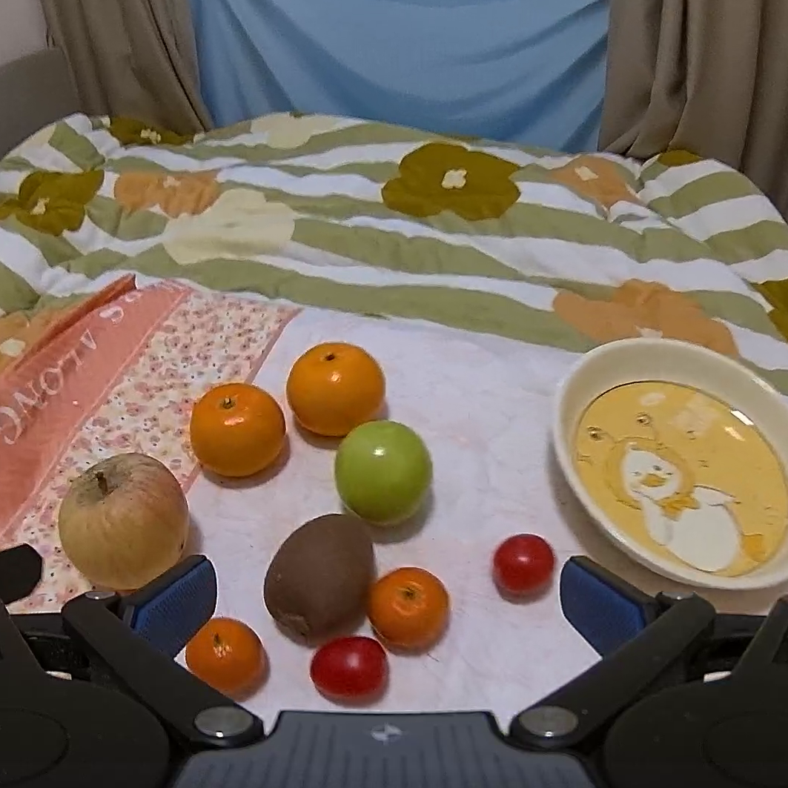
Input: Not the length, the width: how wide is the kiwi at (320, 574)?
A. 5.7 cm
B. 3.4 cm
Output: A
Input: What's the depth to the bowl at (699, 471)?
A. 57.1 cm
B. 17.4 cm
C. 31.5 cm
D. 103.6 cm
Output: C
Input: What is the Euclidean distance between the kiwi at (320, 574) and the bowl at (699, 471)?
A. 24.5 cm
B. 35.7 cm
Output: A
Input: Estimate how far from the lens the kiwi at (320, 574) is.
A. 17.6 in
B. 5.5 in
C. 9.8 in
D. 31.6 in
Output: C
